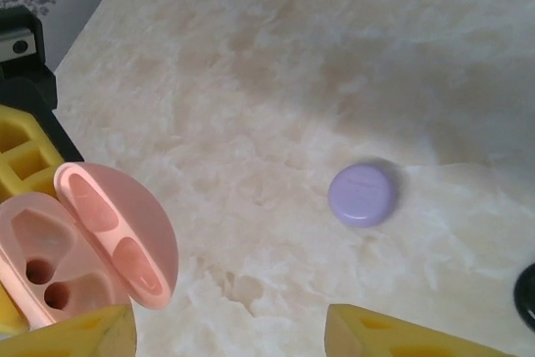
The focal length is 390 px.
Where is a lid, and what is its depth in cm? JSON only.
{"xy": [114, 207], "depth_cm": 10.7}
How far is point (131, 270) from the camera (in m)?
0.11
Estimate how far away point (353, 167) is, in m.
0.30
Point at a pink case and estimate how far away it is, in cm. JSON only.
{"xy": [81, 254], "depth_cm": 11.1}
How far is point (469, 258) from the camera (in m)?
0.25
